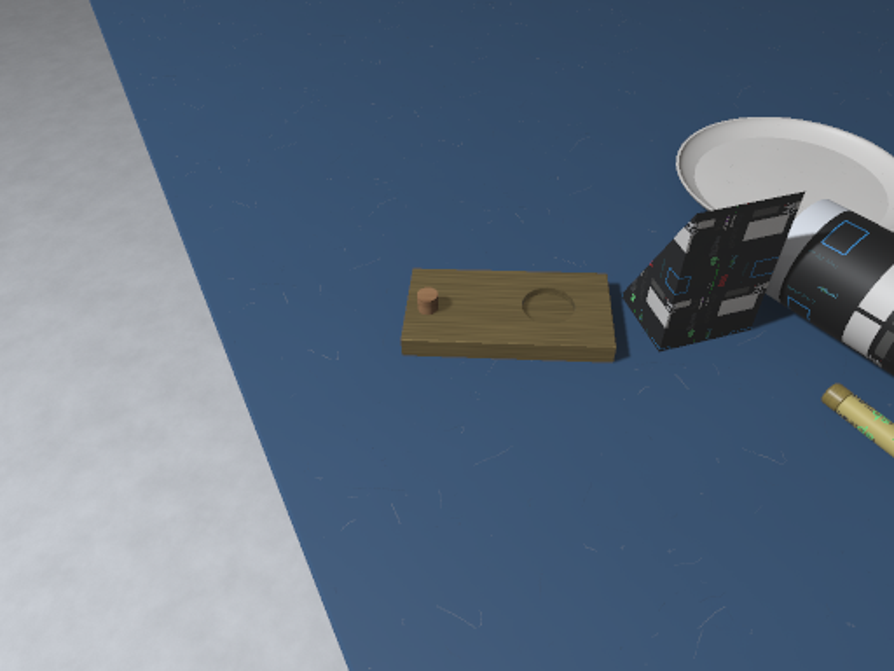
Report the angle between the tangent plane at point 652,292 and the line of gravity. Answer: 0°
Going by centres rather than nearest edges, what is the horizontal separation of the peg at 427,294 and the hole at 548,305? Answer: 74 mm
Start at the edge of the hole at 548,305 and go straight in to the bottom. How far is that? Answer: 5 mm
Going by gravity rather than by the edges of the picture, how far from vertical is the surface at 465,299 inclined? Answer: 90°
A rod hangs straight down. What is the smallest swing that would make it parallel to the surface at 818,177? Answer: 90°
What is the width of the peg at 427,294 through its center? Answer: 13 mm
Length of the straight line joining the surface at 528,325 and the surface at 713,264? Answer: 109 mm
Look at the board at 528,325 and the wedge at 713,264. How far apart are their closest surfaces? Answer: 10 mm
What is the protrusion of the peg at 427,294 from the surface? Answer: 11 mm
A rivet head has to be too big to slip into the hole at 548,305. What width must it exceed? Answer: 33 mm
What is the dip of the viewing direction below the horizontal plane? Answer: 46°
